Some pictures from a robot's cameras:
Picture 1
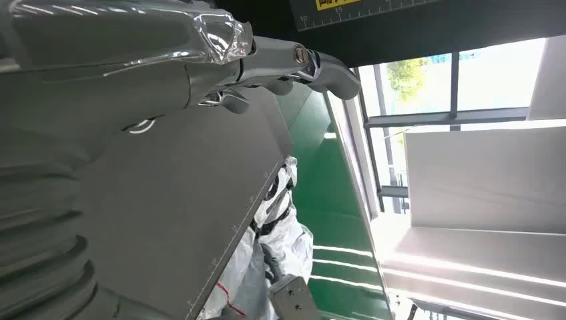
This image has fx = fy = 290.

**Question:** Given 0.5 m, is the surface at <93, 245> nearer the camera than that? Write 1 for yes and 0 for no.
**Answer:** 1

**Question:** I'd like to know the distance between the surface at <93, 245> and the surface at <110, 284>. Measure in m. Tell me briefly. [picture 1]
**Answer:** I get 0.036 m.

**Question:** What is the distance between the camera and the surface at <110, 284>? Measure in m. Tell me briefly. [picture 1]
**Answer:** Approximately 0.230 m.

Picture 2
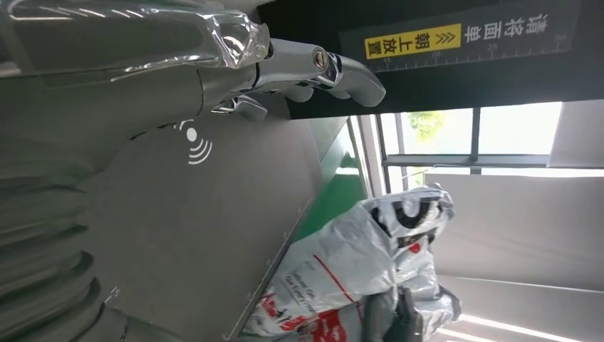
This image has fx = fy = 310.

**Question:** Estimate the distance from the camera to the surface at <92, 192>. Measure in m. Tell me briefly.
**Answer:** 0.203 m, roughly.

